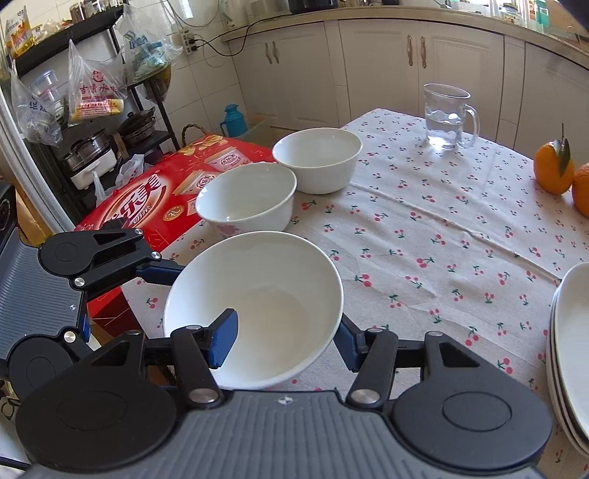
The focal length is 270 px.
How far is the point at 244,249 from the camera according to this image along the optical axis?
173 mm

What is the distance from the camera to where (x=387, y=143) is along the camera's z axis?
409mm

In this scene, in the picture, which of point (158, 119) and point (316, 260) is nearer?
point (316, 260)

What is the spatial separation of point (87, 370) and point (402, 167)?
0.40m

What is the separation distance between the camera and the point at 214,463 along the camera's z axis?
3.4 cm

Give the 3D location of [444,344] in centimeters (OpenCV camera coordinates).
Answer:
(5.6, 3.2, 8.0)

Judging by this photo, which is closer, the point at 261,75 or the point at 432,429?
the point at 432,429

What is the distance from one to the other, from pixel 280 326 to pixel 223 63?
1877 mm

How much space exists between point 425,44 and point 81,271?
1.25 metres

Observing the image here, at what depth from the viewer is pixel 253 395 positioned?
2.16 inches

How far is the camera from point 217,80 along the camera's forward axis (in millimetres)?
1509

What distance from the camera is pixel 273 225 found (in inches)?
10.44

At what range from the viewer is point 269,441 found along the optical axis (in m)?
0.04

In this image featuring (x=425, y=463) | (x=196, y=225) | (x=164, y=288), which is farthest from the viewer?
(x=196, y=225)

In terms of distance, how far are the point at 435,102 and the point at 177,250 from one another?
42.6cm

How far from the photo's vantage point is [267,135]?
1694 millimetres

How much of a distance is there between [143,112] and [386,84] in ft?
3.94

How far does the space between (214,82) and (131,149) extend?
2.484 ft

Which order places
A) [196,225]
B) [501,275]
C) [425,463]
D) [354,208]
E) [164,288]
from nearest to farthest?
[425,463] → [501,275] → [164,288] → [354,208] → [196,225]

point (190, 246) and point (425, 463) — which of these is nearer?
point (425, 463)

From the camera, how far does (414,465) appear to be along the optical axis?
0.04 m

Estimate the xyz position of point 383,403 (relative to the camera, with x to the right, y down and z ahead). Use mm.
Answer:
(23, 35, 53)

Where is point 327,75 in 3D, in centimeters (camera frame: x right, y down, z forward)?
(21.8, -91.5, 118.9)
